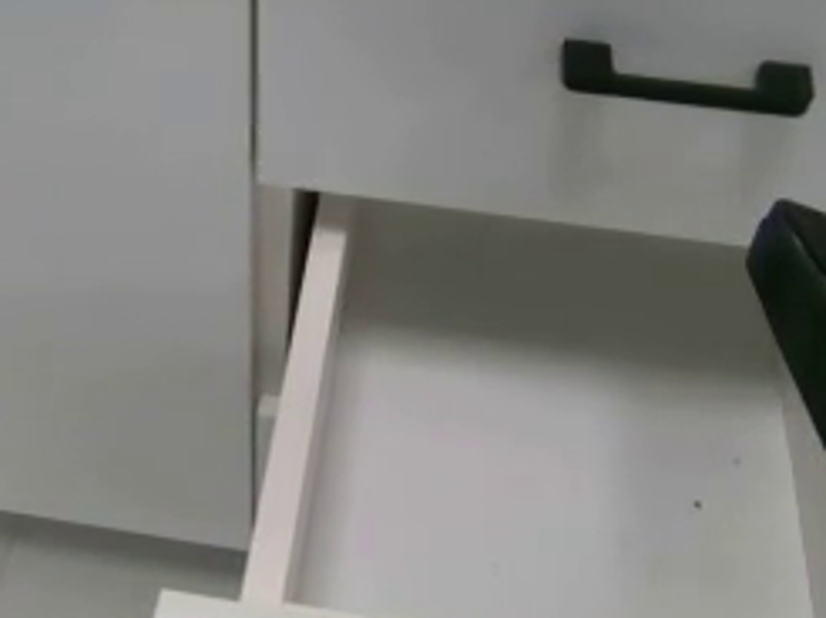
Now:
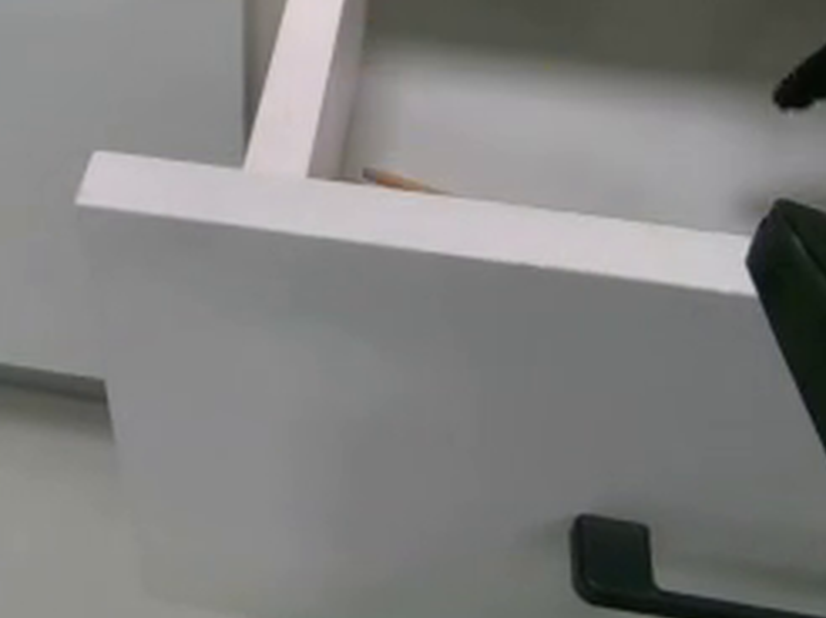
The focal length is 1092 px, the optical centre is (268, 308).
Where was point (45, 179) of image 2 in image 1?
[97, 415]
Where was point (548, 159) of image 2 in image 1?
[474, 433]
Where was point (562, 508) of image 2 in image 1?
out of view
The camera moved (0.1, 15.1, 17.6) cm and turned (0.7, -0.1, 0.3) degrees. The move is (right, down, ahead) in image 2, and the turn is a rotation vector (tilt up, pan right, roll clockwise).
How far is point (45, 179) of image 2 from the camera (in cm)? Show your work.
In image 1: (97, 415)
Lens distortion: small
Corrected for the turn = (97, 415) rotated by (-0.7, 0.1, -0.3) degrees = (99, 429)
Parallax in y = 429 − 179 = 250 px
Pixels from centre = 429 − 308 = 121 px
Depth = (focal length × move down − pixels from centre × move ahead) ÷ parallax = (1092 × 15.1 − 121 × 17.6) ÷ 250 = (16489.2 − 2129.6) ÷ 250 = 14359.6 ÷ 250 = 57.4 cm
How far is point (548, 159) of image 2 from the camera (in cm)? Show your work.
In image 1: (474, 433)
Lens distortion: small
Corrected for the turn = (474, 433) rotated by (-0.7, 0.1, -0.3) degrees = (477, 445)
Parallax in y = 445 − 159 = 286 px
Pixels from centre = 445 − 308 = 137 px
Depth = (focal length × move down − pixels from centre × move ahead) ÷ parallax = (1092 × 15.1 − 137 × 17.6) ÷ 286 = (16489.2 − 2411.2) ÷ 286 = 14078 ÷ 286 = 49.2 cm
